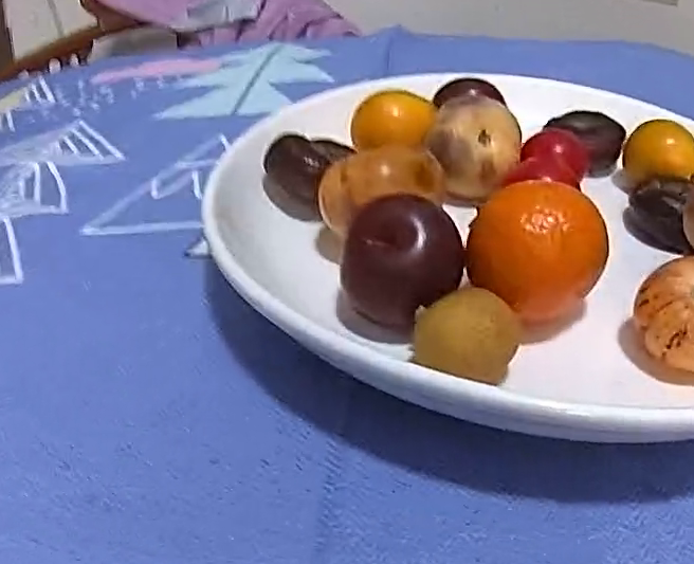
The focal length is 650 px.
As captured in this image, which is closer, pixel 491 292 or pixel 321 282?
pixel 491 292

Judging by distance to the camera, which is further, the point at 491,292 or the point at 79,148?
the point at 79,148

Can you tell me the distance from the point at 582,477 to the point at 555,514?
0.63 inches

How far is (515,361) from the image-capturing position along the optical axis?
19.1 centimetres

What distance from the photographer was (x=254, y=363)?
20.8 cm

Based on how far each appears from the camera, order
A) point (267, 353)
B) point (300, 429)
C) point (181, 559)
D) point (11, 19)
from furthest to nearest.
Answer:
point (11, 19) → point (267, 353) → point (300, 429) → point (181, 559)

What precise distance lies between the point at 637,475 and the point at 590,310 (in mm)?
66

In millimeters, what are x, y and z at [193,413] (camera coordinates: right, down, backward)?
(-47, 37, -191)

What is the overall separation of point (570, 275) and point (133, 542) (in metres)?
0.143

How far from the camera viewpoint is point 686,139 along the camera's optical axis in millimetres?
271

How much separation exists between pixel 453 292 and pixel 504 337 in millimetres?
26

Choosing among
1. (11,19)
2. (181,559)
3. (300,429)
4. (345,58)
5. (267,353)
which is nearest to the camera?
(181,559)

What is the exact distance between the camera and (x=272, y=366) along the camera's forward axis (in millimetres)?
205

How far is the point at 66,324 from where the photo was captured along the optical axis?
0.230m

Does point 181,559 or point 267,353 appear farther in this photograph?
point 267,353

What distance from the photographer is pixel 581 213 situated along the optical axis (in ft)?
0.613

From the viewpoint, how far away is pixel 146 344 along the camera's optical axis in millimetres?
218

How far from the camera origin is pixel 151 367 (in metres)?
0.208

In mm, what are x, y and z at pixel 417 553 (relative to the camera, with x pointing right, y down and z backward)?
(16, 66, -149)

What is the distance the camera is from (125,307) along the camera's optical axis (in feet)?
0.773

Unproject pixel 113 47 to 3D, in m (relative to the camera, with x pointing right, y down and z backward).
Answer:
(-0.443, -0.453, -1.113)

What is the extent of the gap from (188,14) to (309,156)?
847mm

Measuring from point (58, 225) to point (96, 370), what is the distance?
11.4 centimetres
